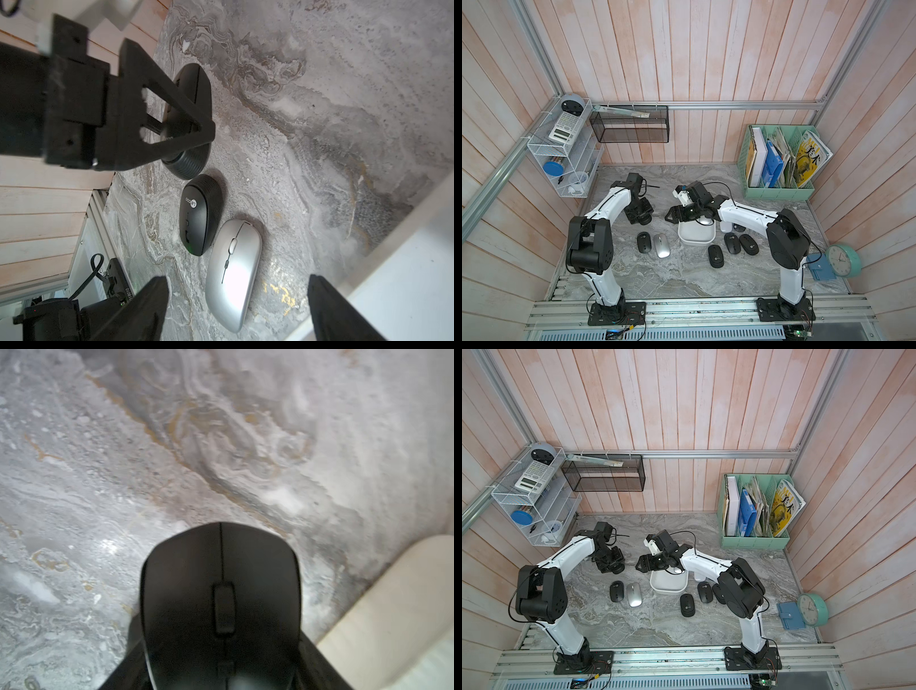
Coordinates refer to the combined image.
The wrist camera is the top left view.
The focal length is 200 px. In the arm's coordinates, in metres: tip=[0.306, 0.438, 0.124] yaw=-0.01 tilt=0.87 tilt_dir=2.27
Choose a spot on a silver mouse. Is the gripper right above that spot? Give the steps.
Silver mouse: at (234, 275)
Where the gripper would land: (312, 249)
Error right in the image ≈ -0.072 m
Error up in the image ≈ -0.028 m
Image right, in the arm's axes = (cos(yaw), sin(yaw)) = (cos(-0.01), sin(-0.01)) = (1.000, -0.010)
Image up, in the arm's axes = (-sin(yaw), cos(yaw)) = (0.010, 1.000)
Move = error right * image right + error up * image up = -0.072 * (1.000, -0.010) + (-0.028) * (0.010, 1.000) = (-0.072, -0.027) m
New position = tip + move = (0.306, 0.438) + (-0.072, -0.027) = (0.234, 0.411) m
Length of the move = sqrt((-0.072)^2 + (-0.027)^2) = 0.077 m
Lined up (within 0.02 m)? 0.077 >= 0.02, so no
